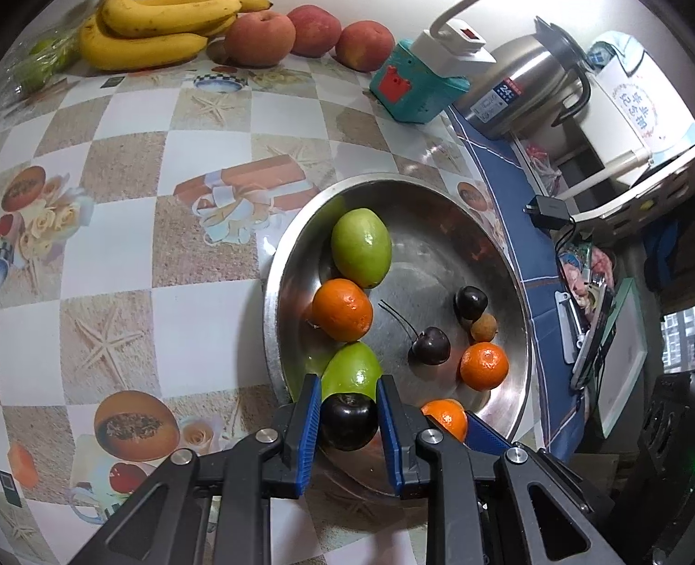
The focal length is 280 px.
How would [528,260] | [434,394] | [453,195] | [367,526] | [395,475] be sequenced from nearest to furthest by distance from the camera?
[395,475], [367,526], [434,394], [453,195], [528,260]

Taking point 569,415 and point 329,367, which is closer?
point 329,367

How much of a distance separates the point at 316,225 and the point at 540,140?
2.495 ft

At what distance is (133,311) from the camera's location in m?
0.12

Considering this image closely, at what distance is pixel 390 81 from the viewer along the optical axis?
0.26 m

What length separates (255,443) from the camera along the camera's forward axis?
0.227 feet

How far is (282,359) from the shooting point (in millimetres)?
126

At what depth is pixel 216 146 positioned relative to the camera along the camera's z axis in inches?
6.95

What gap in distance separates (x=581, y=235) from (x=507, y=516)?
65.2 cm

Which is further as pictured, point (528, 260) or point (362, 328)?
point (528, 260)

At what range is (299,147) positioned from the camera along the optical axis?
210 millimetres

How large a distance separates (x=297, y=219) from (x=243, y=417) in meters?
0.11

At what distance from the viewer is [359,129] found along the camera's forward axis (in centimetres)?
25.1

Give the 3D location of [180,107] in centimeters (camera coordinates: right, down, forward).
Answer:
(-13.5, -14.9, 17.1)

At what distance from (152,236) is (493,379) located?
0.26 m

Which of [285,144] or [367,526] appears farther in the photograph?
[285,144]

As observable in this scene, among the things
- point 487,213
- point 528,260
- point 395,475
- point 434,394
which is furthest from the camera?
point 528,260

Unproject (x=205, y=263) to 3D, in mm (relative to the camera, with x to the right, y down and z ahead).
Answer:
(-84, -12, 153)

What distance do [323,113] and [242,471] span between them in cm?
27.6

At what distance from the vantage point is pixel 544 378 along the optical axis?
27.9 cm

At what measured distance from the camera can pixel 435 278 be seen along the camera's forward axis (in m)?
0.23

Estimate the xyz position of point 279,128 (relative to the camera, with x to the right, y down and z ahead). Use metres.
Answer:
(-0.055, -0.130, 0.208)

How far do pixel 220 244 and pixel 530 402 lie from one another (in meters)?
0.34
